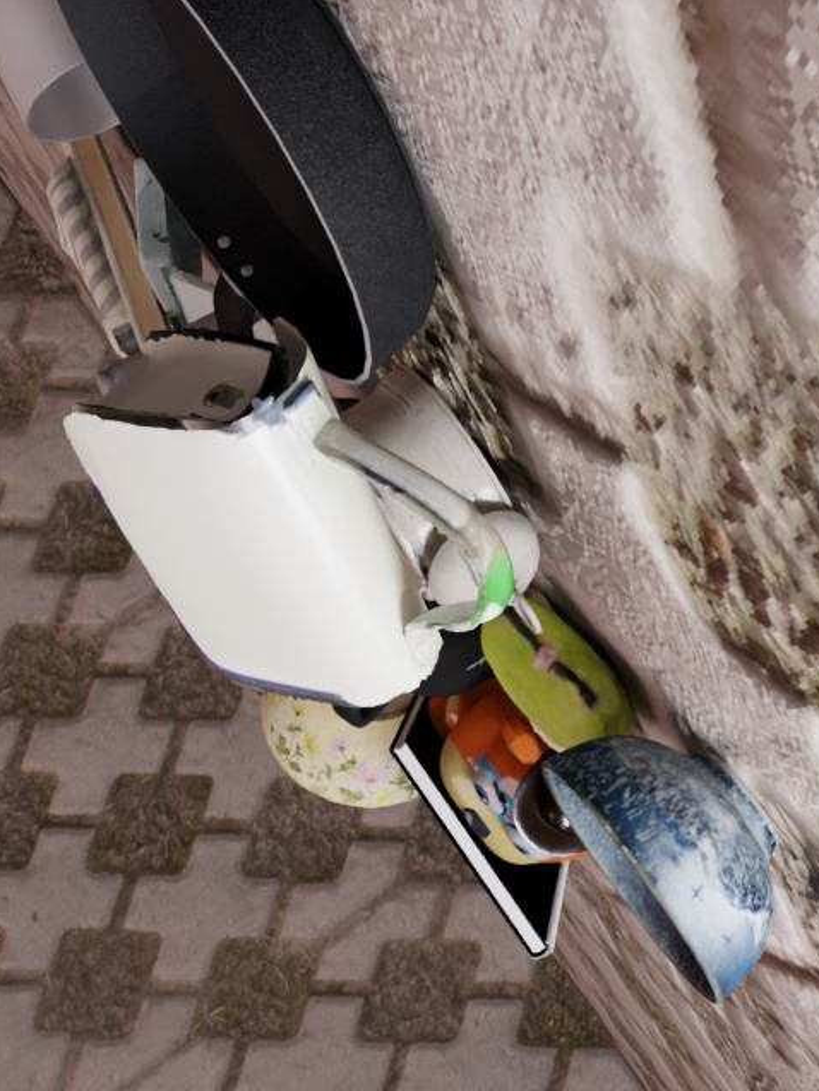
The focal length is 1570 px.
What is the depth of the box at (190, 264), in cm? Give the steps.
Endpoints: (133, 163), (274, 343)
Actual span ≈ 14.1 cm
Apparent span = √((274 − 133)² + (343 − 163)²) = 229 px
Depth = focal length × actual span ÷ apparent span = 1570 × 14.1 ÷ 229 = 96.7 cm
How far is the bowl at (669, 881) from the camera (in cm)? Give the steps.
Endpoints: (551, 754), (730, 996)
Actual span ≈ 12.1 cm
Apparent span = √((730 − 551)² + (996 − 754)²) = 301 px
Depth = focal length × actual span ÷ apparent span = 1570 × 12.1 ÷ 301 = 63.1 cm
